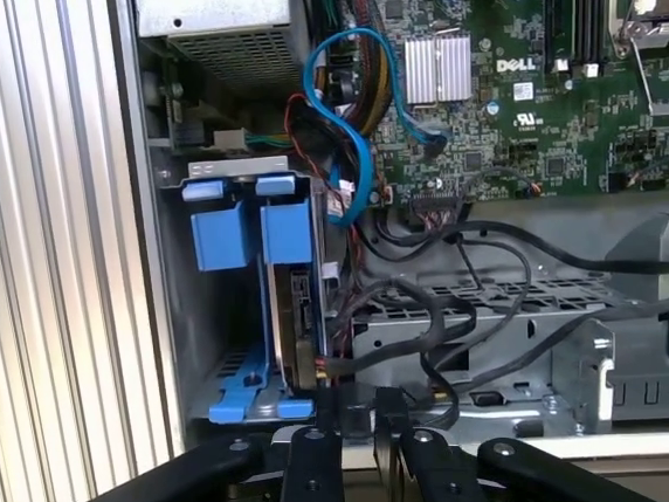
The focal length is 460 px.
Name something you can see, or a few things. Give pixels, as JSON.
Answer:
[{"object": "black disk wire plug", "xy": [357, 412]}]

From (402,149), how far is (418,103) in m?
0.032

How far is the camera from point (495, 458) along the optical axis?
0.100 meters

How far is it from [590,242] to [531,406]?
15.9 centimetres

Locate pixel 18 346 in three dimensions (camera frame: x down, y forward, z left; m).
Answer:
(0.081, 0.380, 0.269)

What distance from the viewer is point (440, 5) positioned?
316 millimetres

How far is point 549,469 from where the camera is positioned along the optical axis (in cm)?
9.5

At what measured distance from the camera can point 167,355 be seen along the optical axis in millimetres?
203

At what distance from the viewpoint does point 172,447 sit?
0.208 m

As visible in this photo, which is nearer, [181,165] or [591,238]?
[181,165]

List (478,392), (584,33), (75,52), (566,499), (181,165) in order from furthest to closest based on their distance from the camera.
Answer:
(75,52) → (584,33) → (478,392) → (181,165) → (566,499)

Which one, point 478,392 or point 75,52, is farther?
point 75,52

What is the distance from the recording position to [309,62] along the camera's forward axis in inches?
9.31

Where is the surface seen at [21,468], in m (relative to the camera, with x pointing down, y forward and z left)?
(0.194, 0.395, 0.278)

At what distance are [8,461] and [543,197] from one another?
50.1cm

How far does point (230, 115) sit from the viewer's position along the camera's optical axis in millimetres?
283

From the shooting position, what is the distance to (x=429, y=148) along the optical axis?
327 mm

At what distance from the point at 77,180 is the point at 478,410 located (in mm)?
332
